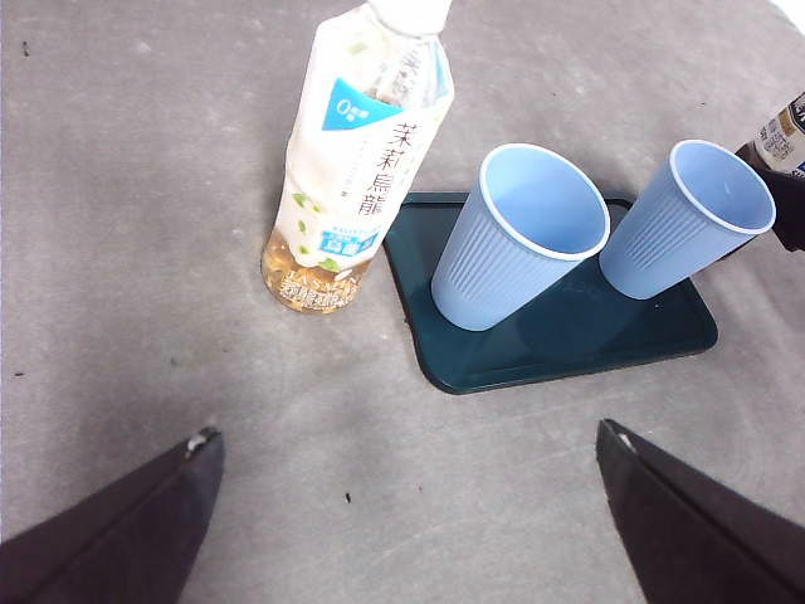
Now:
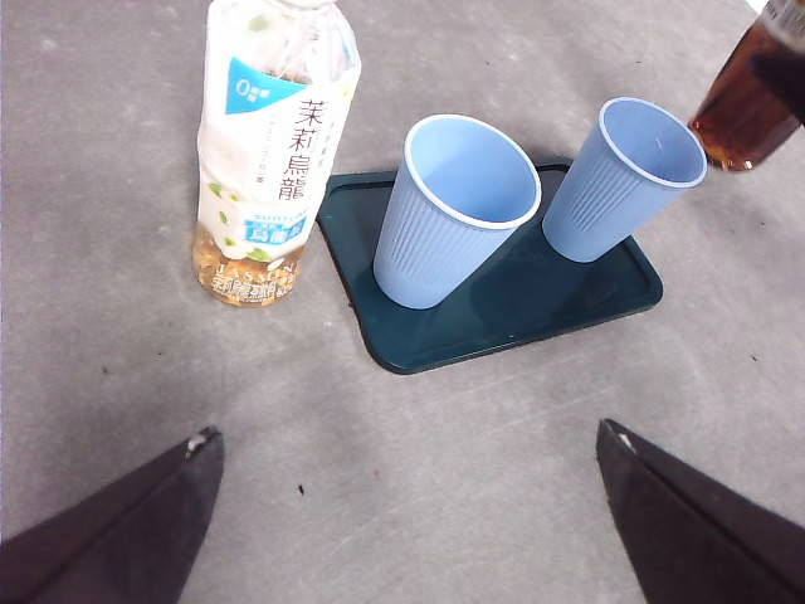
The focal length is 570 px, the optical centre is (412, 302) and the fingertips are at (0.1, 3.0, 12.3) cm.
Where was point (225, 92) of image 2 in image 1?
[325, 110]
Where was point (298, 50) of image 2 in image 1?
[396, 76]
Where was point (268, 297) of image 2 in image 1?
[330, 306]
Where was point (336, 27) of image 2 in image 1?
[434, 56]
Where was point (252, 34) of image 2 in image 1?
[351, 56]
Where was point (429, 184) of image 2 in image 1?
[501, 209]
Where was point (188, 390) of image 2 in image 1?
[248, 389]
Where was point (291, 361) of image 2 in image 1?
[346, 370]
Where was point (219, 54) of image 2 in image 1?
[322, 74]
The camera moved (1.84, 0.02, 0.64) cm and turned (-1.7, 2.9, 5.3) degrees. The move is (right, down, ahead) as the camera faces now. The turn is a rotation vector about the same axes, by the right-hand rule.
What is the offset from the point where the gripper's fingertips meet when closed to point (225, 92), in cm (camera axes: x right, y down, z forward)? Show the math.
Match in image 1: (325, 110)
Lens distortion: small
With the camera's turn undone = (325, 110) rotated by (1.7, -2.9, -5.3) degrees = (276, 99)
Disparity in x = 276 − 225 = 51 px
Pixels from centre = 276 − 412 = -136 px
Depth = (focal length × move right − pixels from centre × move ahead) ÷ disparity = (570 × 1.84 − (-136) × 0.64) ÷ 51 = (1048.8 − (-87.04)) ÷ 51 = 1135.84 ÷ 51 = 22.3 cm
Right of the camera = (x − centre x) × depth ÷ focal length = (225 − 412) × 22.3 ÷ 570 = -7.3 cm
Down from the camera = (y − centre y) × depth ÷ focal length = (92 − 302) × 22.3 ÷ 570 = -8.2 cm
From the fingertips = (right, down, depth) − fingertips = (-7.3, -8.2, 22.3) − (0.1, 3.0, 12.3) = (-7.4, -11.2, 10.0) cm
Would the fingertips close on that exact spot? no
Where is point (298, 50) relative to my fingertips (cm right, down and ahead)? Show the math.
Match in image 1: (396, 76)
Lens distortion: small
With the camera's turn undone = (396, 76) rotated by (1.7, -2.9, -5.3) degrees = (345, 59)
Disparity in x = 345 − 298 = 47 px
Pixels from centre = 345 − 412 = -67 px
Depth = (focal length × move right − pixels from centre × move ahead) ÷ disparity = (570 × 1.84 − (-67) × 0.64) ÷ 47 = (1048.8 − (-42.88)) ÷ 47 = 1091.68 ÷ 47 = 23.2 cm
Right of the camera = (x − centre x) × depth ÷ focal length = (298 − 412) × 23.2 ÷ 570 = -4.6 cm
Down from the camera = (y − centre y) × depth ÷ focal length = (50 − 302) × 23.2 ÷ 570 = -10.3 cm
From the fingertips = (right, down, depth) − fingertips = (-4.6, -10.3, 23.2) − (0.1, 3.0, 12.3) = (-4.7, -13.3, 10.9) cm
Would the fingertips close on that exact spot? no
